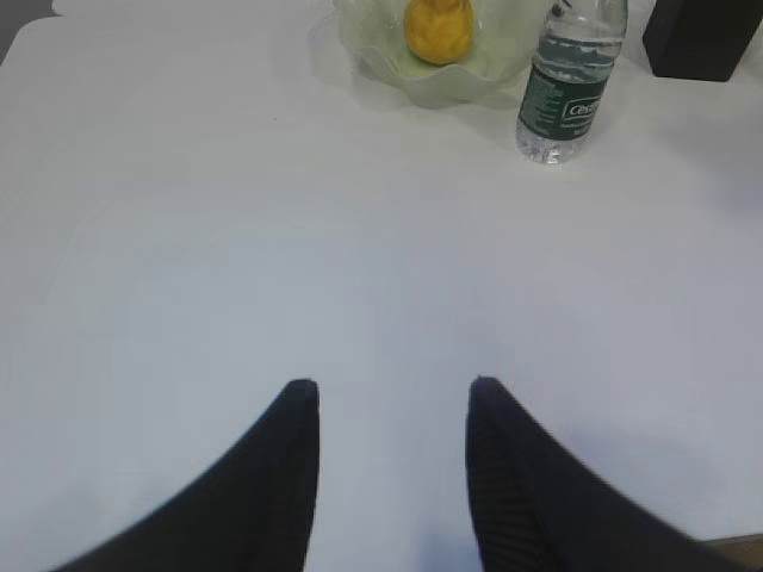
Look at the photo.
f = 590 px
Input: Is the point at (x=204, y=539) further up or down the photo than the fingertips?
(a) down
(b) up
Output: a
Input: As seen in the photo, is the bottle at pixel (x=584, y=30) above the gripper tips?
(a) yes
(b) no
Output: a
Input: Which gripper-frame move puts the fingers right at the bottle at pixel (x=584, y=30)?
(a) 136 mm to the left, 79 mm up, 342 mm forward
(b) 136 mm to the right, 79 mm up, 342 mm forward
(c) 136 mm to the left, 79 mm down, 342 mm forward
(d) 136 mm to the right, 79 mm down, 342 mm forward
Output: b
